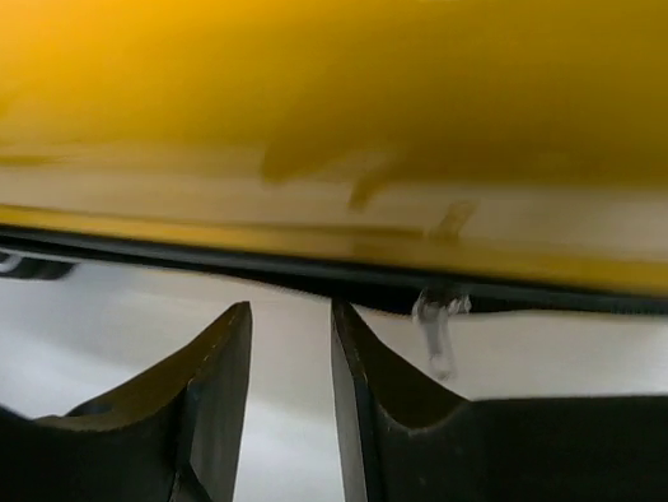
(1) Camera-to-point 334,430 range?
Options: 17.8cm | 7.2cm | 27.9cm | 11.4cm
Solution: 27.9cm
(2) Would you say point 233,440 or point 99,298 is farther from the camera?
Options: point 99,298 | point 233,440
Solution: point 99,298
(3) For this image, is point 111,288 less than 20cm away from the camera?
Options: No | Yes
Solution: No
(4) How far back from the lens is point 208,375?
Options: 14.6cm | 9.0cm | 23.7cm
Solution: 9.0cm
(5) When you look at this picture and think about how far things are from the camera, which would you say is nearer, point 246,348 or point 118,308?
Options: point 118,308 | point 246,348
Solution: point 246,348
